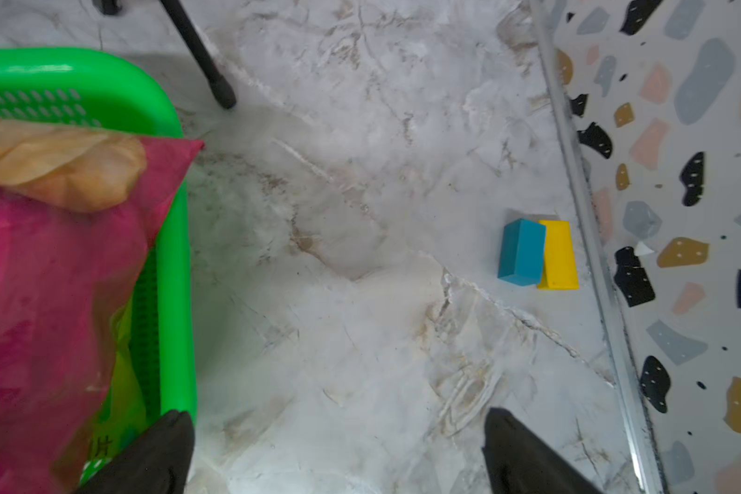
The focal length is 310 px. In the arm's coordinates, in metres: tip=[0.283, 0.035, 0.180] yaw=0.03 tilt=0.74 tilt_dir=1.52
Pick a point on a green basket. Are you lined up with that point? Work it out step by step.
Green basket: pixel (51, 85)
Where the gripper would land if lowered vertically: (324, 373)
Gap right in the image ≈ -0.174 m
Gap up in the image ≈ 0.163 m
Image right, in the arm's axes = (cos(yaw), sin(yaw)) = (cos(0.03), sin(0.03)) = (1.000, 0.030)
Image up, in the arm's axes = (-sin(yaw), cos(yaw)) = (-0.030, 1.000)
Move = gap right × image right + gap up × image up = -0.174 × (1.000, 0.030) + 0.163 × (-0.030, 1.000) = (-0.179, 0.158) m
Target = tip + move = (0.283, 0.035) + (-0.179, 0.158) = (0.104, 0.193) m
Distance to move = √((-0.179)² + 0.158²) = 0.239 m
Lined up (within 0.02 m)? 0.239 ≥ 0.02, so no
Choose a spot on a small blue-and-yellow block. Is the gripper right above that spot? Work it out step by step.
Small blue-and-yellow block: pixel (520, 269)
Where the gripper would land if lowered vertically: (324, 373)
Gap right in the image ≈ 0.165 m
Gap up in the image ≈ 0.078 m
Image right, in the arm's axes = (cos(yaw), sin(yaw)) = (cos(0.03), sin(0.03)) = (1.000, 0.030)
Image up, in the arm's axes = (-sin(yaw), cos(yaw)) = (-0.030, 1.000)
Move = gap right × image right + gap up × image up = 0.165 × (1.000, 0.030) + 0.078 × (-0.030, 1.000) = (0.163, 0.083) m
Target = tip + move = (0.283, 0.035) + (0.163, 0.083) = (0.446, 0.118) m
Distance to move = √(0.163² + 0.083²) = 0.183 m
Lined up (within 0.02 m)? 0.183 ≥ 0.02, so no
